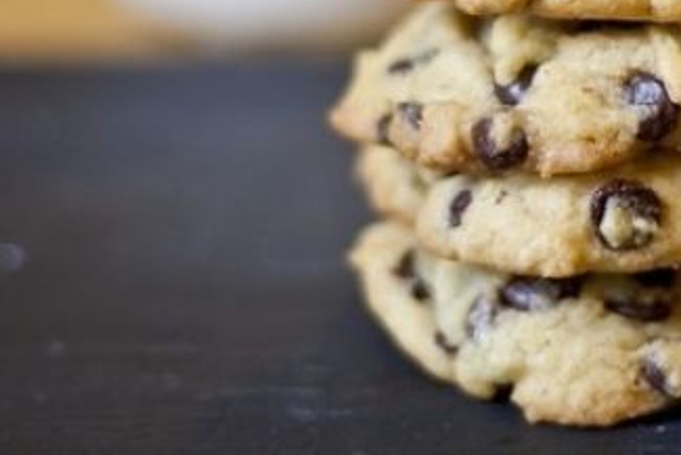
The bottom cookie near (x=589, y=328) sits 16 inches from the camera.
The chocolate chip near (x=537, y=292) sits 16 inches from the camera.
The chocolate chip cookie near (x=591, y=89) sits 15 inches from the camera.
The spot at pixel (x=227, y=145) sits 20 inches from the camera.
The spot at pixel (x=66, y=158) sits 20 inches from the camera.
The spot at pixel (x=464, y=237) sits 16 inches from the camera.
